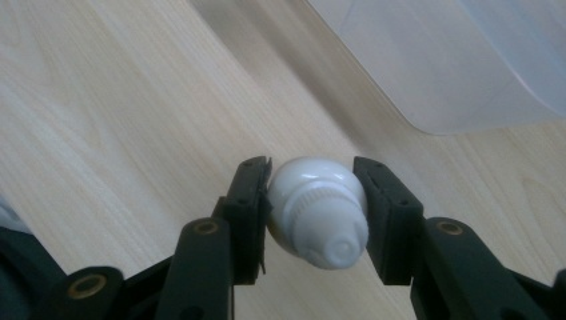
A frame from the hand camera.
Checking: how far is the point at (543, 266) from my camera right now? Tell me briefly.
7.1 inches or so.
Does the camera see the point at (330, 208) at a greater distance than the point at (94, 22)?
No.
How far off is the point at (71, 290) from whoever took this picture? Tell me briefly.
2.1 inches, roughly.
distance from camera to the point at (227, 42)? Answer in a sentence.
That's 6.9 inches.
What distance separates the point at (119, 164) from the camera? Tell me briefly.
Estimated at 6.7 inches.
Report the depth value at the point at (302, 128). Tell me briefly.
Approximately 6.9 inches.
